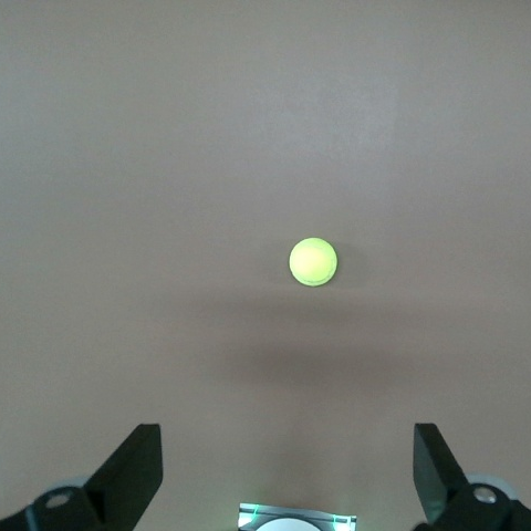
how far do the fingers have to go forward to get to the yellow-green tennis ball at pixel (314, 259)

418 mm.

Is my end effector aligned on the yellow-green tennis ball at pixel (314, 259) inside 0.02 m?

No.

